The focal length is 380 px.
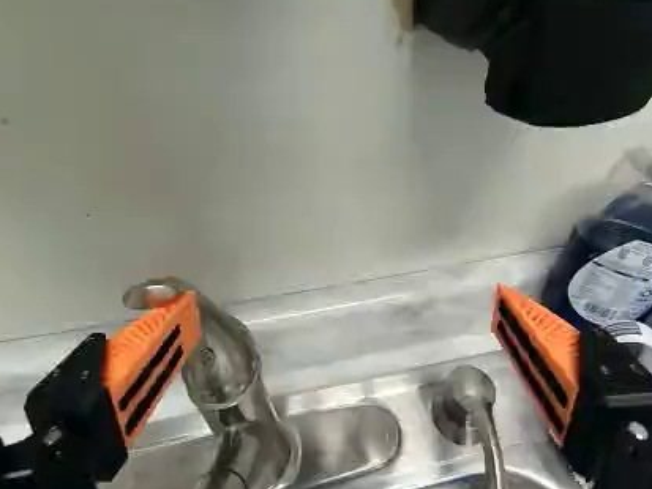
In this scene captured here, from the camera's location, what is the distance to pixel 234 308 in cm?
37.4

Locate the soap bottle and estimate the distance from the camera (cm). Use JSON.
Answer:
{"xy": [614, 262], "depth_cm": 31.0}

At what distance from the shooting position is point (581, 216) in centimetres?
36.8

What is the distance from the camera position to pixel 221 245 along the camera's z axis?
1.045ft

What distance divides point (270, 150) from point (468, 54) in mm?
148

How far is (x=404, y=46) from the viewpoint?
0.23 m

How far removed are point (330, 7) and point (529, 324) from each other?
19.2 centimetres

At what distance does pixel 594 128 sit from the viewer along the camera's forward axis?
29.2 cm

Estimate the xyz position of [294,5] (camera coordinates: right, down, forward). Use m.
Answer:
(-0.018, -0.134, 0.200)

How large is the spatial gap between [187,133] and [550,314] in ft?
0.74

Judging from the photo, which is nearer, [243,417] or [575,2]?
[575,2]

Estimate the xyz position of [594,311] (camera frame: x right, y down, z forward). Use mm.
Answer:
(251, 62, 348)

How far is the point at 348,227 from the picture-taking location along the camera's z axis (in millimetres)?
330

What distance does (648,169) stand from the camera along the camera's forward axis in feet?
0.89

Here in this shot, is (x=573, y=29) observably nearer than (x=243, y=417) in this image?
Yes

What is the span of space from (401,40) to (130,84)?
0.17 metres

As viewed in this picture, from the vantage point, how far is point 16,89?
20.8 cm

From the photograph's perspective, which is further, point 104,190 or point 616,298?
point 616,298

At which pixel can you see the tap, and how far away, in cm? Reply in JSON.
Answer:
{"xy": [236, 369], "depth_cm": 24.4}
